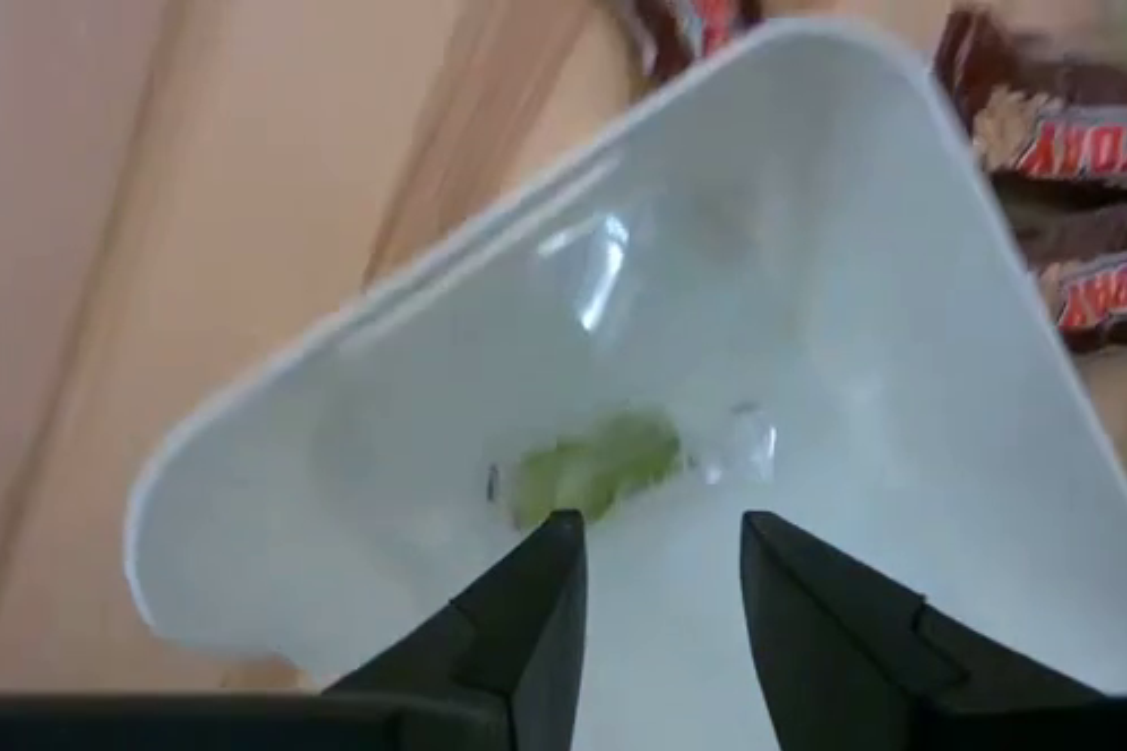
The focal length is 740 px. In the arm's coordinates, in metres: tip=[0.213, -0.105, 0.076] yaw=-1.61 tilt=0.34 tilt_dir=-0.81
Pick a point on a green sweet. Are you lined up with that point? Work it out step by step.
Green sweet: at (594, 464)
Going straight down, the gripper lands at: (568, 457)
Error right in the image: about 0.007 m
Error up in the image: about -0.002 m
Image right, in the arm's axes = (cos(yaw), sin(yaw)) = (cos(-1.61), sin(-1.61)) = (-0.039, -0.999)
Image up, in the arm's axes = (-sin(yaw), cos(yaw)) = (0.999, -0.039)
Move = error right * image right + error up * image up = 0.007 * (-0.039, -0.999) + (-0.002) * (0.999, -0.039) = (-0.002, -0.007) m
Target = tip + move = (0.213, -0.105) + (-0.002, -0.007) = (0.211, -0.112) m
Distance to move = sqrt((-0.002)^2 + (-0.007)^2) = 0.007 m
Lined up (within 0.02 m)? 0.007 < 0.02, so yes
